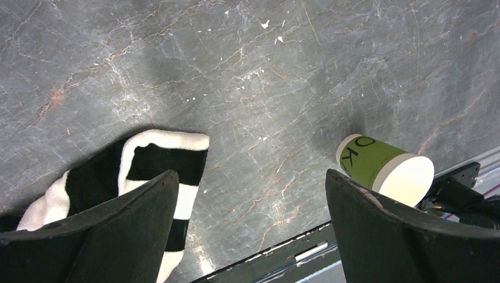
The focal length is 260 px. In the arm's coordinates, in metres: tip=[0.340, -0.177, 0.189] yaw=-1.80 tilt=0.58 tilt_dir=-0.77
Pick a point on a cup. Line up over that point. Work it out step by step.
Cup: pixel (394, 172)
Where the gripper would land: (204, 103)
Error right in the picture ≈ 0.206 m
Error up in the picture ≈ -0.076 m
Picture right, in the arm's axes = (cos(yaw), sin(yaw)) = (cos(-1.80), sin(-1.80)) = (-0.227, -0.974)
Picture up, in the arm's axes = (-sin(yaw), cos(yaw)) = (0.974, -0.227)
Move = error right × picture right + error up × picture up = 0.206 × (-0.227, -0.974) + (-0.076) × (0.974, -0.227) = (-0.121, -0.183) m
Target = tip + move = (0.340, -0.177) + (-0.121, -0.183) = (0.219, -0.360) m
Distance to move = √((-0.121)² + (-0.183)²) = 0.219 m
Already lined up (within 0.02 m)? 0.219 ≥ 0.02, so no
